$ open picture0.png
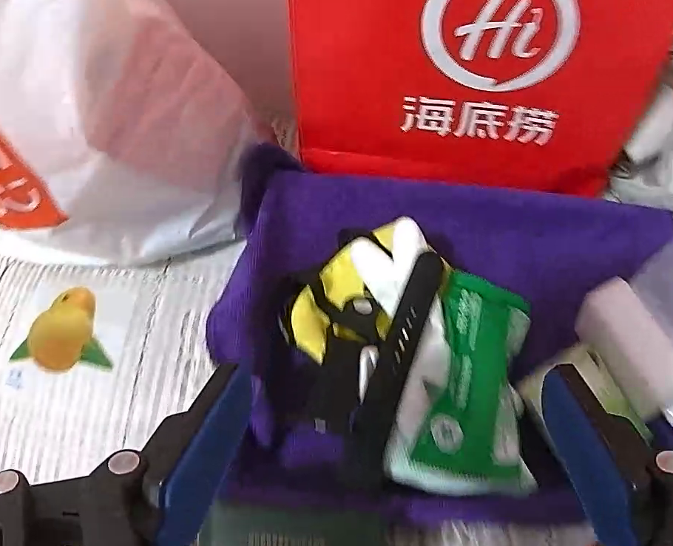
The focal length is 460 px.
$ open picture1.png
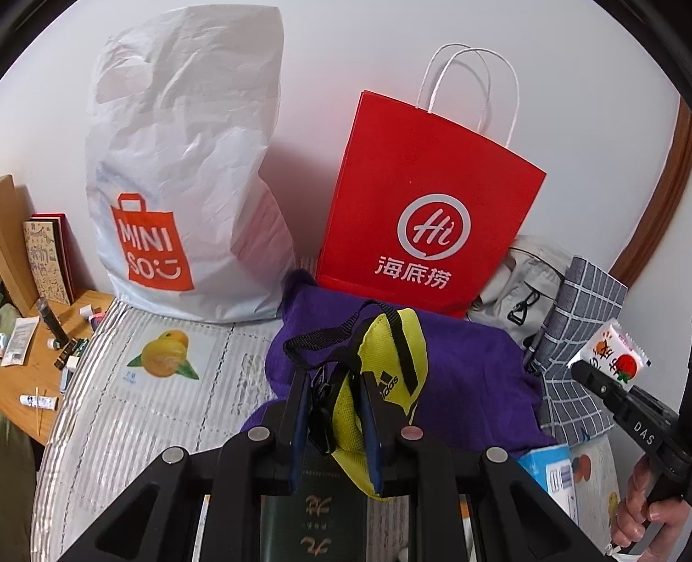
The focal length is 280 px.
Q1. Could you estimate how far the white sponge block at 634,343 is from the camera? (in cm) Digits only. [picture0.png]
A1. 21.1

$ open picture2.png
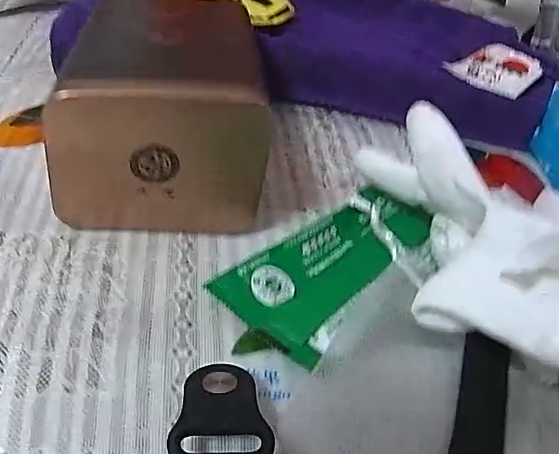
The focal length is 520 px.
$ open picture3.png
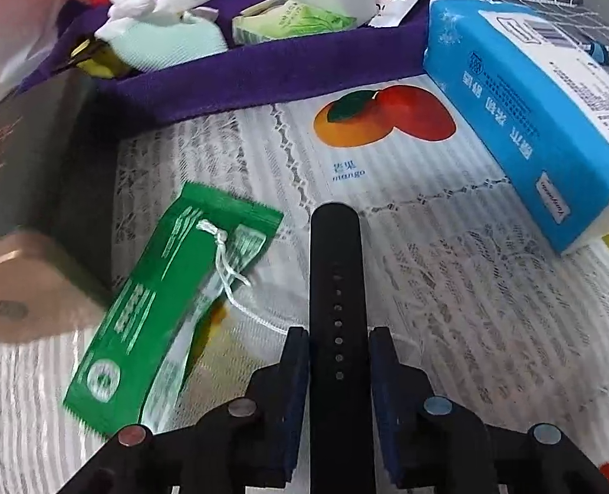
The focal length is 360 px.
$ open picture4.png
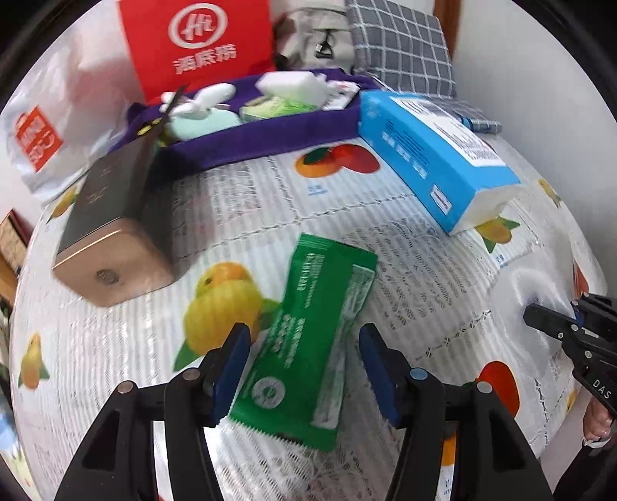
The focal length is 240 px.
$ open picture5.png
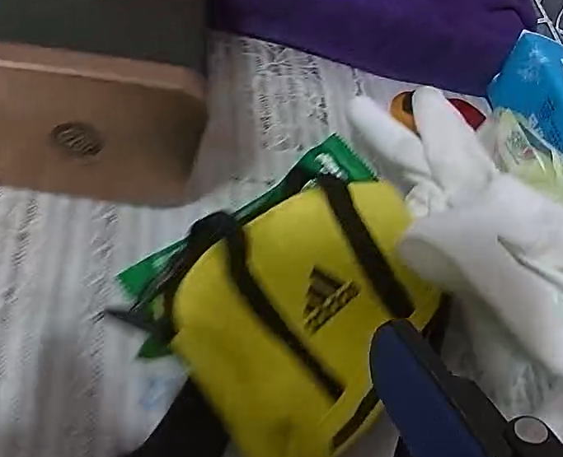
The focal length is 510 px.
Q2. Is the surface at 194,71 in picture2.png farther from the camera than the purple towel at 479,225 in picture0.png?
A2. No.

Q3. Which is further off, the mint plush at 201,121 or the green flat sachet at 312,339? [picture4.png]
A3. mint plush

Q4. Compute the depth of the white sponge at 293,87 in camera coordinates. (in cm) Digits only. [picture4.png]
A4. 21.0

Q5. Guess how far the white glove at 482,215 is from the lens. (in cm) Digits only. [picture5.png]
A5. 16.3

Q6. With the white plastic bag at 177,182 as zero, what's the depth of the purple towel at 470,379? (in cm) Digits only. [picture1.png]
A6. 17.2

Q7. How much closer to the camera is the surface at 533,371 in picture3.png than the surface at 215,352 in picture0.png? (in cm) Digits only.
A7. 11.1

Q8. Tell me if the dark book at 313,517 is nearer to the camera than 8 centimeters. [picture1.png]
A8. No.

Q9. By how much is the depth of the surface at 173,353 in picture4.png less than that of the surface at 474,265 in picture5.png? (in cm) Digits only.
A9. 3.4

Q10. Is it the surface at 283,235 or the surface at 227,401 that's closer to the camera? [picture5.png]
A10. surface at 227,401

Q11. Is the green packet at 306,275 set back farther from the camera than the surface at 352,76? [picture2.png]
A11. No.

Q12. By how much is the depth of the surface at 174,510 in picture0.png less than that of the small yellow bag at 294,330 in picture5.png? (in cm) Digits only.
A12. 7.6

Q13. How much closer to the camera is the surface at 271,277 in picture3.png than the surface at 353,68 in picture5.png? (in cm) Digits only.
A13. 12.9

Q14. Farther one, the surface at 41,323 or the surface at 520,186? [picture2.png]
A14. surface at 520,186

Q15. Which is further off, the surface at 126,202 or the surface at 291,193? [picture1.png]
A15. surface at 291,193

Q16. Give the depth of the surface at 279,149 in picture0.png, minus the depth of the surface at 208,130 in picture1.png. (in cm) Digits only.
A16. 13.6

